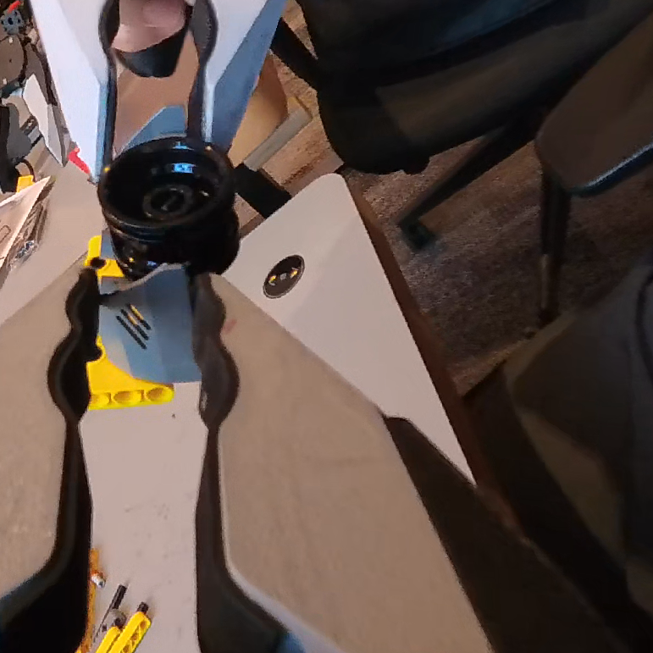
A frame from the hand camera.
Looking through the camera, the small model @ (137, 337) is about 5.6 in away.
The 3D distance between the small model @ (137, 337) and the black wheel @ (167, 206) comes to 1.2 in.
The distance between the lens and the black wheel @ (167, 206) is 5.7 in.
Between the surface at (569, 173) and the surface at (402, 98), the more distant from the lens is the surface at (402, 98).
Depth comparison of the surface at (201, 353) and the surface at (518, 38): the farther is the surface at (518, 38).
